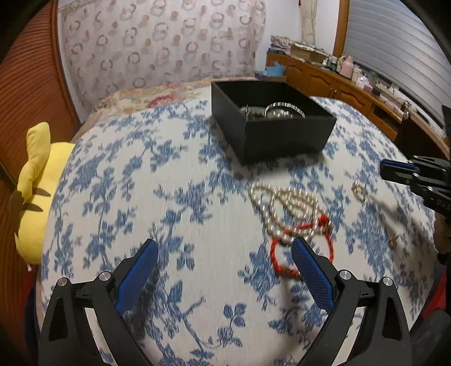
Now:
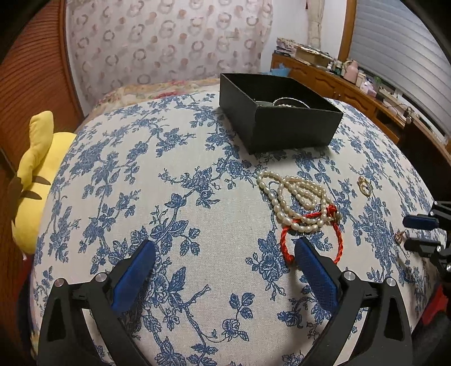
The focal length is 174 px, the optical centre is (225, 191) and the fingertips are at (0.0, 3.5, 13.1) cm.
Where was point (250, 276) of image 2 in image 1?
[242, 287]
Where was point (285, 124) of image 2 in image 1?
[276, 135]
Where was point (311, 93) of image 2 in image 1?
[304, 99]
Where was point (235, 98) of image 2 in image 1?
[226, 110]
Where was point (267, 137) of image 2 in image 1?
[259, 148]
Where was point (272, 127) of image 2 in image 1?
[263, 138]
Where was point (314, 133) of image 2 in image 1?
[307, 141]
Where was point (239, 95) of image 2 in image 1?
[229, 107]
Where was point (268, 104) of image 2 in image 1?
[261, 111]
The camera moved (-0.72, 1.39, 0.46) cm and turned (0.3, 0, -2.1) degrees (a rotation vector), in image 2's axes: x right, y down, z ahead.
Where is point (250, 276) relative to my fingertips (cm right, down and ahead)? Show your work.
Same point in image 1: (242, 287)
Lens distortion: too large to triangulate
Estimated depth ≈ 10.8 cm
Right of the camera ≈ 1.7 cm
Down from the camera ≈ 5.8 cm
From the fingertips = (right, down, depth) - fingertips = (1.7, 5.8, 10.8) - (0.0, 3.5, 13.1) = (1.7, 2.3, -2.3) cm
Is that point where the fingertips would close? maybe
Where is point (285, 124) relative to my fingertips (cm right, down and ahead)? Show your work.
Same point in image 1: (276, 135)
Lens distortion: too large to triangulate
Estimated depth ≈ 16.0 cm
Right of the camera ≈ 6.2 cm
Down from the camera ≈ -6.8 cm
From the fingertips = (right, down, depth) - fingertips = (6.2, -6.8, 16.0) - (0.0, 3.5, 13.1) = (6.2, -10.3, 2.9) cm
Is that point where the fingertips would close? no
